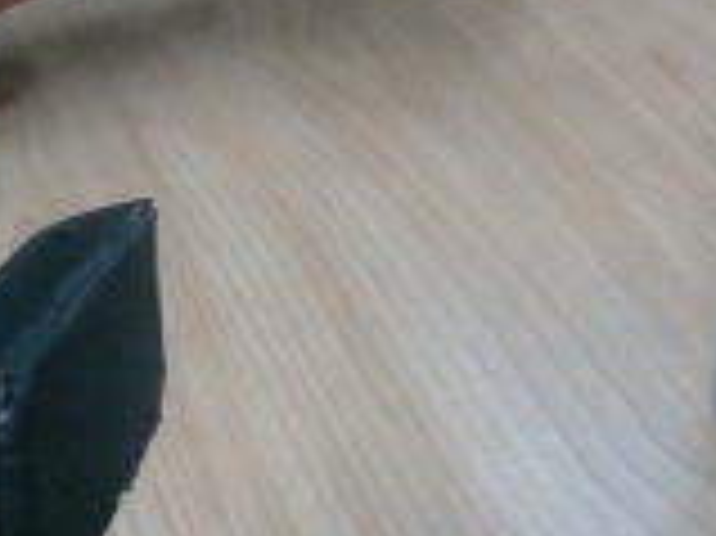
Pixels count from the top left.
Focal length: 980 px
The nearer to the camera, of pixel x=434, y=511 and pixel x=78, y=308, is pixel x=78, y=308.
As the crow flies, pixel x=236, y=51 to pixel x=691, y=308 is 19.6 cm.
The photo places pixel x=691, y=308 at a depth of 26.1 cm.
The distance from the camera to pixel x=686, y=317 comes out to 25.9 cm.
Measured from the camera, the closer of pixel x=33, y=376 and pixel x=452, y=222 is pixel x=33, y=376.
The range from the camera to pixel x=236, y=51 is 36.9 cm.
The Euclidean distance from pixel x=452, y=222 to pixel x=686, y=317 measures 7.3 cm.
